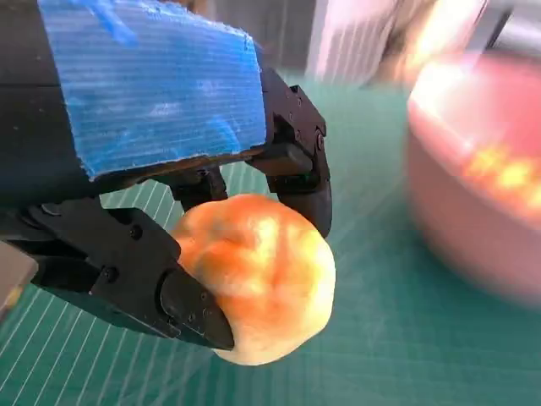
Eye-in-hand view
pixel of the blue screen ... not in the image
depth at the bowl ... 16.1 centimetres
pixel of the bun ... (258, 279)
